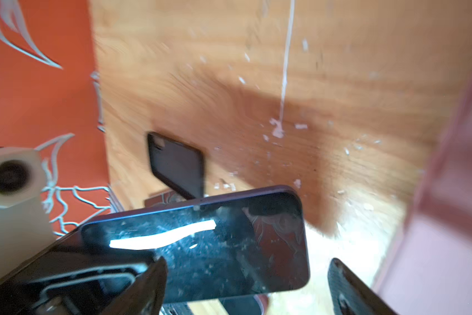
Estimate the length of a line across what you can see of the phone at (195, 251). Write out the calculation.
True size ≈ 6.8 cm
Edge pixels: (187, 200), (203, 299)
Apparent size = √((203 − 187)² + (299 − 200)²) = 100 px
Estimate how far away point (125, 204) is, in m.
0.52
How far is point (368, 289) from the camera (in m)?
0.07
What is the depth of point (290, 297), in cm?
18.0
